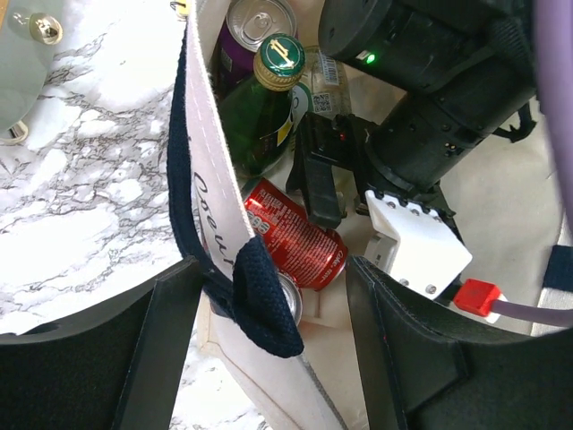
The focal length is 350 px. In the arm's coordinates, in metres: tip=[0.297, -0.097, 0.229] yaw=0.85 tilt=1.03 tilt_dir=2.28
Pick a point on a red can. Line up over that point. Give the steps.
Red can: pixel (309, 253)
Going straight down, the gripper lands at: (232, 267)
Error right in the image ≈ 0.062 m
Error up in the image ≈ 0.012 m
Image right, in the arm's axes = (cos(yaw), sin(yaw)) = (cos(0.85), sin(0.85)) = (0.660, 0.751)
Image up, in the arm's axes = (-sin(yaw), cos(yaw)) = (-0.751, 0.660)
Move = error right × image right + error up × image up = 0.062 × (0.660, 0.751) + 0.012 × (-0.751, 0.660) = (0.032, 0.054) m
Target = tip + move = (0.297, -0.097) + (0.032, 0.054) = (0.329, -0.043) m
Distance to move = √(0.032² + 0.054²) = 0.063 m
Lined up before the move (within 0.02 m)? 0.063 ≥ 0.02, so no
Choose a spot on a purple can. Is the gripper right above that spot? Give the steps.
Purple can: pixel (253, 20)
Going straight down, the gripper lands at: (232, 267)
Error right in the image ≈ 0.003 m
Error up in the image ≈ 0.185 m
Image right, in the arm's axes = (cos(yaw), sin(yaw)) = (cos(0.85), sin(0.85)) = (0.660, 0.751)
Image up, in the arm's axes = (-sin(yaw), cos(yaw)) = (-0.751, 0.660)
Move = error right × image right + error up × image up = 0.003 × (0.660, 0.751) + 0.185 × (-0.751, 0.660) = (-0.137, 0.124) m
Target = tip + move = (0.297, -0.097) + (-0.137, 0.124) = (0.160, 0.027) m
Distance to move = √((-0.137)² + 0.124²) = 0.185 m
Lined up (within 0.02 m)? 0.185 ≥ 0.02, so no
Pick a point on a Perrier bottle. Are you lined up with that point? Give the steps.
Perrier bottle: pixel (255, 112)
Going straight down, the gripper lands at: (232, 267)
Error right in the image ≈ 0.001 m
Error up in the image ≈ 0.098 m
Image right, in the arm's axes = (cos(yaw), sin(yaw)) = (cos(0.85), sin(0.85)) = (0.660, 0.751)
Image up, in the arm's axes = (-sin(yaw), cos(yaw)) = (-0.751, 0.660)
Move = error right × image right + error up × image up = 0.001 × (0.660, 0.751) + 0.098 × (-0.751, 0.660) = (-0.073, 0.065) m
Target = tip + move = (0.297, -0.097) + (-0.073, 0.065) = (0.224, -0.032) m
Distance to move = √((-0.073)² + 0.065²) = 0.098 m
Lined up (within 0.02 m)? 0.098 ≥ 0.02, so no
